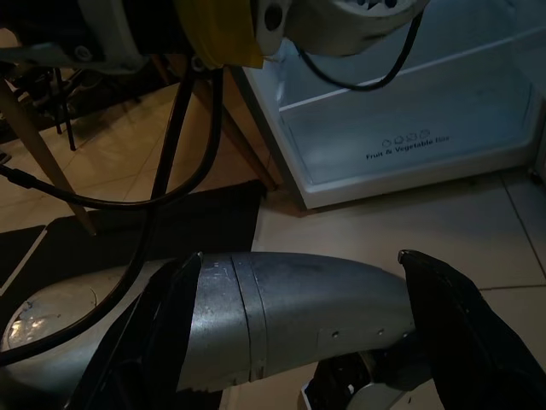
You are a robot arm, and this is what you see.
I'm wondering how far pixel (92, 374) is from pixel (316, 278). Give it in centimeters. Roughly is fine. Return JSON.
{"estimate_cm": 19}
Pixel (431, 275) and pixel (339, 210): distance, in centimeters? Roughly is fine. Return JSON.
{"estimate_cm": 74}
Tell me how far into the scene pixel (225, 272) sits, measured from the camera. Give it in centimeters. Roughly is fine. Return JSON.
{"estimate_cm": 23}
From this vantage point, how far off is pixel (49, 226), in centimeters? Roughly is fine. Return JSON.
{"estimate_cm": 107}
